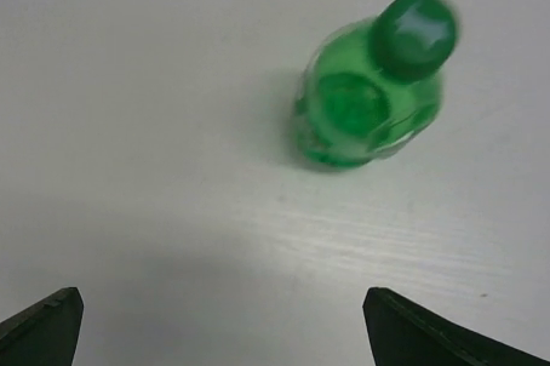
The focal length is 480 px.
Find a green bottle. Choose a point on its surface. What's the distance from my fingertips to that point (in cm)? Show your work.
Where the fingertips would meet: pixel (221, 298), depth ≈ 14.9 cm
Green bottle: pixel (371, 90), depth ≈ 21.2 cm
Forward = object depth − fingertip depth = 21.2 − 14.9 = 6.3 cm
Right of the fingertips ≈ 6.6 cm
Down from the fingertips ≈ -8.3 cm
Total distance = √(forward² + right² + down²) = √(6.3² + 6.6² + (-8.3)²) = 12.3 cm
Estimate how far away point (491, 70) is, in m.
0.333
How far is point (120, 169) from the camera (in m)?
0.335
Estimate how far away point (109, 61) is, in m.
0.340
